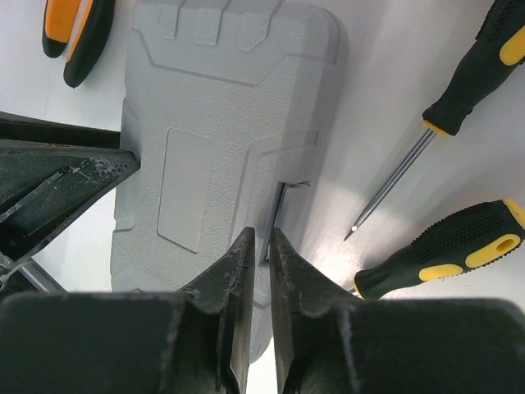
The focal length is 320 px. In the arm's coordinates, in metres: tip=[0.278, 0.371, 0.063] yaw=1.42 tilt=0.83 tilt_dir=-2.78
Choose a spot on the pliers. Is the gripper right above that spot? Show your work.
Pliers: pixel (90, 40)
Spot straight below the gripper: (267, 229)
Gap right in the picture ~ -0.165 m
Gap up in the picture ~ 0.113 m
Picture right, in the arm's axes = (cos(yaw), sin(yaw)) = (cos(1.42), sin(1.42)) = (0.150, 0.989)
Picture up, in the arm's axes = (-sin(yaw), cos(yaw)) = (-0.989, 0.150)
Move = gap right * picture right + gap up * picture up = -0.165 * (0.150, 0.989) + 0.113 * (-0.989, 0.150) = (-0.137, -0.146) m
New position = tip + move = (0.278, 0.371) + (-0.137, -0.146) = (0.141, 0.225) m
Length of the move = sqrt((-0.137)**2 + (-0.146)**2) = 0.200 m
Lined up (within 0.02 m)? 0.200 >= 0.02, so no
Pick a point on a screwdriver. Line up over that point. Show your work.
Screwdriver: pixel (478, 234)
Spot straight below the gripper: (267, 229)
Gap right in the picture ~ 0.089 m
Gap up in the picture ~ 0.003 m
Picture right, in the arm's axes = (cos(yaw), sin(yaw)) = (cos(1.42), sin(1.42)) = (0.150, 0.989)
Picture up, in the arm's axes = (-sin(yaw), cos(yaw)) = (-0.989, 0.150)
Move = gap right * picture right + gap up * picture up = 0.089 * (0.150, 0.989) + 0.003 * (-0.989, 0.150) = (0.010, 0.088) m
New position = tip + move = (0.278, 0.371) + (0.010, 0.088) = (0.288, 0.459) m
Length of the move = sqrt(0.010**2 + 0.088**2) = 0.089 m
Lined up to begin with (within 0.02 m)? 0.089 >= 0.02, so no
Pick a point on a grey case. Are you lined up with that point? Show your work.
Grey case: pixel (232, 81)
Spot straight below the gripper: (267, 229)
Gap right in the picture ~ -0.018 m
Gap up in the picture ~ 0.069 m
Picture right, in the arm's axes = (cos(yaw), sin(yaw)) = (cos(1.42), sin(1.42)) = (0.150, 0.989)
Picture up, in the arm's axes = (-sin(yaw), cos(yaw)) = (-0.989, 0.150)
Move = gap right * picture right + gap up * picture up = -0.018 * (0.150, 0.989) + 0.069 * (-0.989, 0.150) = (-0.071, -0.007) m
New position = tip + move = (0.278, 0.371) + (-0.071, -0.007) = (0.207, 0.364) m
Length of the move = sqrt((-0.071)**2 + (-0.007)**2) = 0.071 m
Lined up (within 0.02 m)? 0.071 >= 0.02, so no
